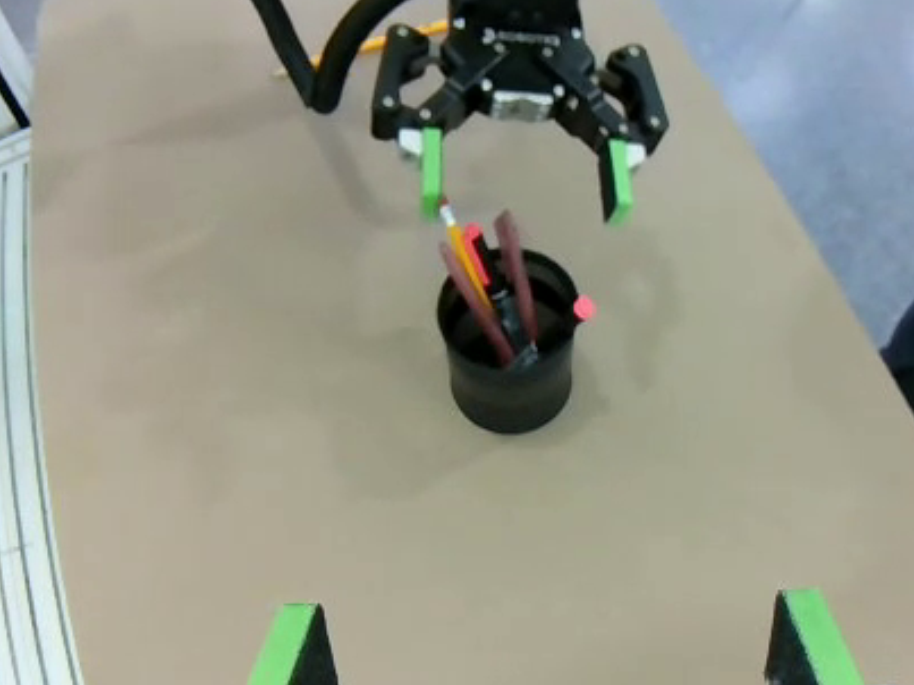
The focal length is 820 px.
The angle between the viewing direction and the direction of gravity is 28 degrees.
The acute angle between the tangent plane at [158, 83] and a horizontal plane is 0 degrees.
